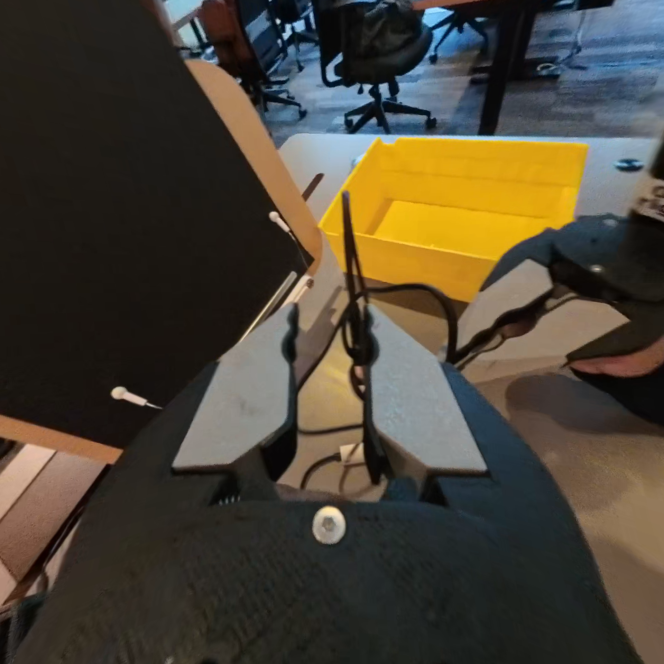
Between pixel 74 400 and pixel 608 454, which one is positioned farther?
pixel 608 454

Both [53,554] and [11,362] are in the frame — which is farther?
[53,554]

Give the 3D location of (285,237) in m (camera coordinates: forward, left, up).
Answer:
(0.336, 0.057, 0.114)

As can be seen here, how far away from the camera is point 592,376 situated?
27.3 centimetres

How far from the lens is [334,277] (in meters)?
0.46

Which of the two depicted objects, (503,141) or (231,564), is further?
(503,141)

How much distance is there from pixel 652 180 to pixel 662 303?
0.07 meters

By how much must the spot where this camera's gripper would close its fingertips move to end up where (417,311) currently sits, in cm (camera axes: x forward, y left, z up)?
(24.5, -12.2, 1.5)

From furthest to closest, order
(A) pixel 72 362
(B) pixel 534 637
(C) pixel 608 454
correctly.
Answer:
1. (C) pixel 608 454
2. (A) pixel 72 362
3. (B) pixel 534 637

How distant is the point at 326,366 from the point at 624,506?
32.4 cm

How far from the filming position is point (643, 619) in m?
0.22

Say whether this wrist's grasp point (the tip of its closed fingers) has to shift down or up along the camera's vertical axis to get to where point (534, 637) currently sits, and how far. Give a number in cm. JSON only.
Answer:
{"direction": "down", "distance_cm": 5.7}

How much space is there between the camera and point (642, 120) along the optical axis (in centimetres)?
154.0

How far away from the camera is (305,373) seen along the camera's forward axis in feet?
1.27

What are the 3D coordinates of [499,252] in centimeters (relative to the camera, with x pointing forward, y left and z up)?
(41.8, -25.1, 12.0)

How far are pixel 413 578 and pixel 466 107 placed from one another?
265.4 cm

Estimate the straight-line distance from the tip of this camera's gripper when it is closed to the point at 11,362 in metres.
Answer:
0.22

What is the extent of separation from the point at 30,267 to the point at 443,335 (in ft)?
1.31

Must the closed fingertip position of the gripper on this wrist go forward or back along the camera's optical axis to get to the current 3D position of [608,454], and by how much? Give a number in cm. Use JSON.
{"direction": "forward", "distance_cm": 12.1}

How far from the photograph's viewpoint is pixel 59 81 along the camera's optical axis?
182 mm

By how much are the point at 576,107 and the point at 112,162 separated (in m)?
2.57

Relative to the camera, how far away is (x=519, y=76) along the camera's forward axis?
1.97 metres

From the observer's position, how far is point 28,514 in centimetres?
37.0

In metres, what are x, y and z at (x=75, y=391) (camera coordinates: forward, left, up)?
(0.217, 0.199, -0.046)

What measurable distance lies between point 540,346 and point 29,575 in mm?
585

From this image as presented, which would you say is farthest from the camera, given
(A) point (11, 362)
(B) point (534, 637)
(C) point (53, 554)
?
(C) point (53, 554)

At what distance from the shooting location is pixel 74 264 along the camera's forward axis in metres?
0.20
